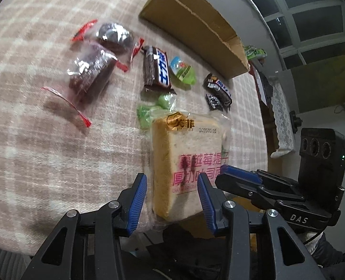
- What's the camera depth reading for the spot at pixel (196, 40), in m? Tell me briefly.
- About 0.22 m from the camera.
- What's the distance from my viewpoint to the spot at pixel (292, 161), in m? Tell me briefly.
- About 1.60 m from the camera.
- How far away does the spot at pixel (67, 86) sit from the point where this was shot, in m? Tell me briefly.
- 0.11 m.
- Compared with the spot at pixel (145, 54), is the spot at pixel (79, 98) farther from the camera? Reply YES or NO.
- NO
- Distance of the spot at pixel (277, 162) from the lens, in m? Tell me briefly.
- Approximately 1.66 m.
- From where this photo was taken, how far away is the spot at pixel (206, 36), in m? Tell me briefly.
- The depth is 0.20 m.
